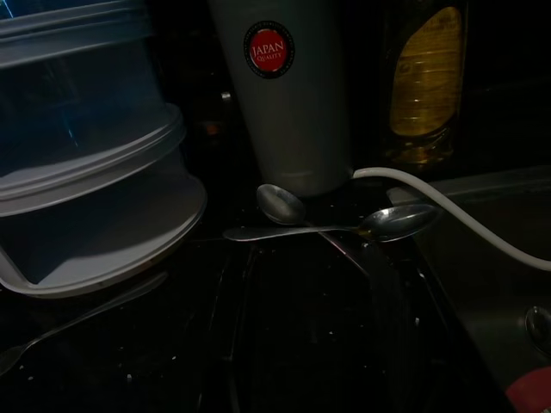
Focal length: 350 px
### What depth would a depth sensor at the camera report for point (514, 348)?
42.2 centimetres

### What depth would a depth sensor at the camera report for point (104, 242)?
35.1 centimetres

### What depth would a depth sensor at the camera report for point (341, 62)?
34.3 centimetres

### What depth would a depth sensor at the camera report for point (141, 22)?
29.6 centimetres

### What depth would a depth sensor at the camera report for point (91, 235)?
36.4 centimetres

